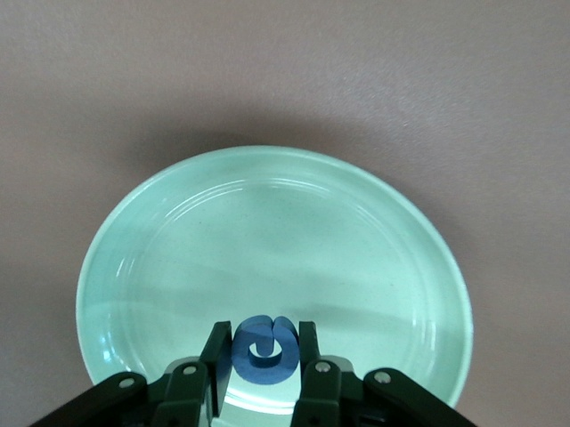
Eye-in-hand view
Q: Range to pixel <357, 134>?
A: about 17 centimeters
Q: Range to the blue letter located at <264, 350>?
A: about 15 centimeters
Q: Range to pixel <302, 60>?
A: about 16 centimeters
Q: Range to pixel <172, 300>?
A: about 19 centimeters
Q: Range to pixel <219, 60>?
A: about 16 centimeters
